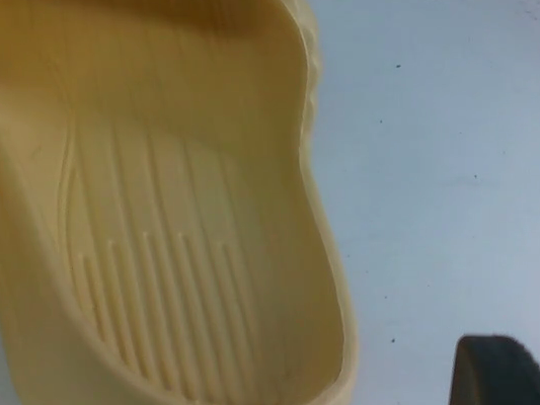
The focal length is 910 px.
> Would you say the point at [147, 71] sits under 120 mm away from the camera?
no
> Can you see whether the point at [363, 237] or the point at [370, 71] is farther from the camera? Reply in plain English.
Comparing how far the point at [363, 237] and the point at [370, 71] are from the camera, the farther is the point at [370, 71].
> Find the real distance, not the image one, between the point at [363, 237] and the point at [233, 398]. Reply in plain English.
The distance of the point at [363, 237] from the point at [233, 398] is about 76 mm.
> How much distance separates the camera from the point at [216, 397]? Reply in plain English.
The z-distance from the camera to the point at [216, 397] is 215 mm.
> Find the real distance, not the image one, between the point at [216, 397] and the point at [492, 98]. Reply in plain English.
Measured in 3D, the distance from the point at [216, 397] to the point at [492, 98] is 179 mm.
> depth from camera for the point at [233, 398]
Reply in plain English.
The z-distance from the camera to the point at [233, 398] is 217 mm.
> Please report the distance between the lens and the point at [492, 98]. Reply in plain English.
The point at [492, 98] appears at a camera distance of 341 mm.
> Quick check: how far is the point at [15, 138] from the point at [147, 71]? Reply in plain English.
A straight line from the point at [15, 138] to the point at [147, 71] would be 50 mm long.
